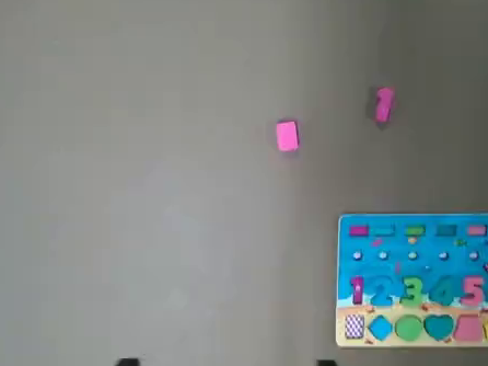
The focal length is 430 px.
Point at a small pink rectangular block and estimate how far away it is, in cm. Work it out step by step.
Pixel: (288, 133)
Endpoints: (287, 121), (287, 150)
Size in the image = 150 - 121 = 29 px
Real size ≈ 3.4 cm
Distance from the camera = focal length · real size / size in the image = 430 · 3.4 / 29 = 50.4 cm
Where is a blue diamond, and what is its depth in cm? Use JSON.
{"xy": [380, 327], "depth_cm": 55.4}
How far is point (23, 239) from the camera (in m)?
0.56
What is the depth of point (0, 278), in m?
0.57
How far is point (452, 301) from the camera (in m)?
0.54
